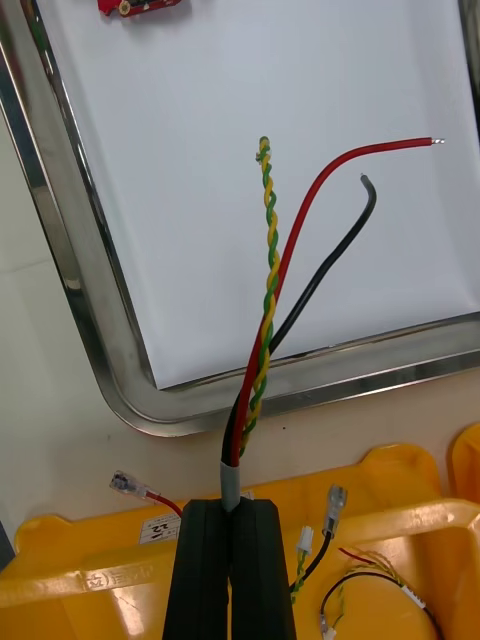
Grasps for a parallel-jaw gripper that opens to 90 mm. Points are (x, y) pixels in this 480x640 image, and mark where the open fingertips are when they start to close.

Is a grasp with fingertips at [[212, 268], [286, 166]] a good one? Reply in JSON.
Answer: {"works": false, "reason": "misses"}

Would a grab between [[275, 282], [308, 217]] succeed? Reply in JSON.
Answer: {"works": true}

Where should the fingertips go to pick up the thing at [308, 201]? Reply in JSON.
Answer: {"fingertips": [[259, 286], [316, 208]]}

